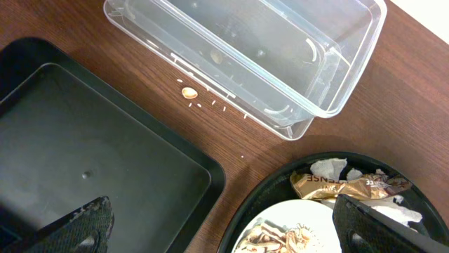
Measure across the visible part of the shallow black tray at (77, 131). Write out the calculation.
True span ≈ 16.7 cm
Edges: (37, 229), (129, 99)
Span in the image = √((129 - 37)² + (229 - 99)²) = 159 px
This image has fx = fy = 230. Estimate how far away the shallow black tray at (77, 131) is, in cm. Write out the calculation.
Depth = focal length · true span / span in the image = 230 · 16.7 / 159 = 24.2 cm
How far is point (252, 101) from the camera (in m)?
0.32
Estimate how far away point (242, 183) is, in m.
0.30
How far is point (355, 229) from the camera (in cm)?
8.0
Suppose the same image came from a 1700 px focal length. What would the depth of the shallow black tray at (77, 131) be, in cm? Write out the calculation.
Depth = focal length · true span / span in the image = 1700 · 16.7 / 159 = 178.6 cm
